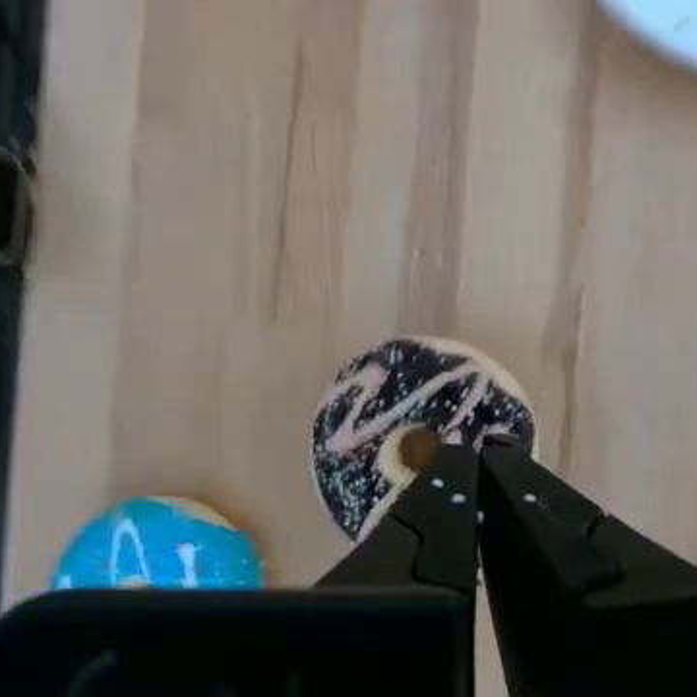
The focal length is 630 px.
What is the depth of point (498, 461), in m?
0.093
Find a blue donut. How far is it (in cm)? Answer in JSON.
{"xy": [159, 543], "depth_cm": 22.7}
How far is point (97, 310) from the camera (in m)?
0.260
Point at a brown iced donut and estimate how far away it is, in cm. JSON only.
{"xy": [421, 384], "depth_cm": 21.6}
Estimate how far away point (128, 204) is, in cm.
25.9
